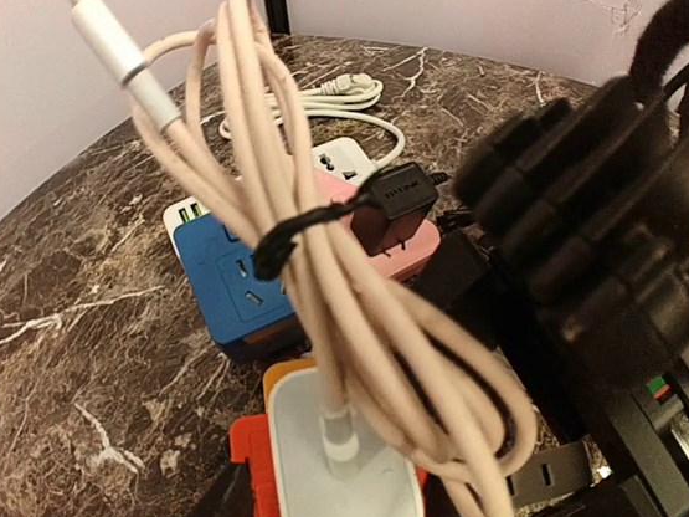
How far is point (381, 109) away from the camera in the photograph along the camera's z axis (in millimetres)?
446

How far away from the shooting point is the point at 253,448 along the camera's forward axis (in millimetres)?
121

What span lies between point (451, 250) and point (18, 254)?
1.334ft

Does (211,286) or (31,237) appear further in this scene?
(31,237)

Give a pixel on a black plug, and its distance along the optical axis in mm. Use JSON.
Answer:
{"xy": [396, 199], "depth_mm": 214}

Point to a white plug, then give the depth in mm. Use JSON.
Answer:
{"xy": [344, 479], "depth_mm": 92}

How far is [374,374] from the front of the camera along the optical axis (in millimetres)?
62

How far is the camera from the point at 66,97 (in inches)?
17.03

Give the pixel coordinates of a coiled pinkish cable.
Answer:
[319,267]

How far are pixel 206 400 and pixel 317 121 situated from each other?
0.31 m

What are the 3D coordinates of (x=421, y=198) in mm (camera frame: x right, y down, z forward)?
(40, -31, 217)

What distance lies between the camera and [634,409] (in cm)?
8.1

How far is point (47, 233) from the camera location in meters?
0.35

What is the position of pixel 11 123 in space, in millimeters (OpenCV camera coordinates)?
(-391, -159, 377)

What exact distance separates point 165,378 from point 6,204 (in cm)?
36.6

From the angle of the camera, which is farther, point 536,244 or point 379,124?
point 379,124

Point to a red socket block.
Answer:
(265, 476)

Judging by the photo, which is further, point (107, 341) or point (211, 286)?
point (107, 341)

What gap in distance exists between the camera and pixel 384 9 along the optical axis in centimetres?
64.5

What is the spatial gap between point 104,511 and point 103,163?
1.229 feet

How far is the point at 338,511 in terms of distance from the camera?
88mm
